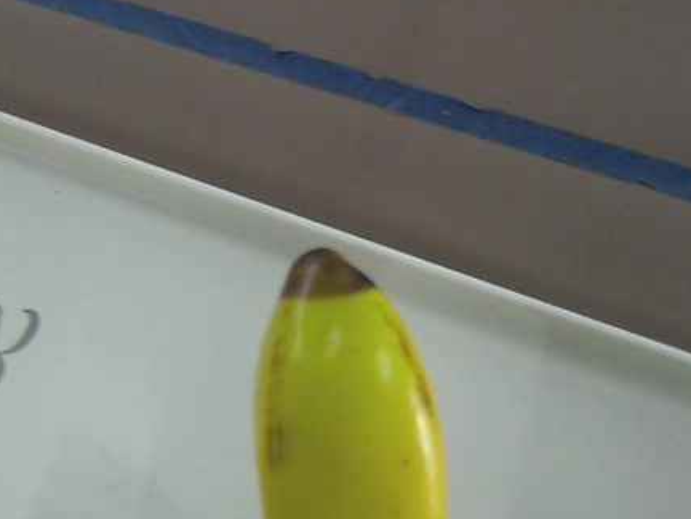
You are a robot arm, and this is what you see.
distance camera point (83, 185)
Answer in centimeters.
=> Its depth is about 23.1cm.
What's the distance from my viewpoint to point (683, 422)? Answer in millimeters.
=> The depth is 217mm.
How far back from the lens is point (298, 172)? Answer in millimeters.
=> About 232mm.
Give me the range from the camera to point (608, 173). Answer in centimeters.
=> The depth is 22.8cm.
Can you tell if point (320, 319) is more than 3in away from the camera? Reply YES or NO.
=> YES
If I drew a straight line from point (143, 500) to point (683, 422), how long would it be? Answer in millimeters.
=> Best guess: 158mm.
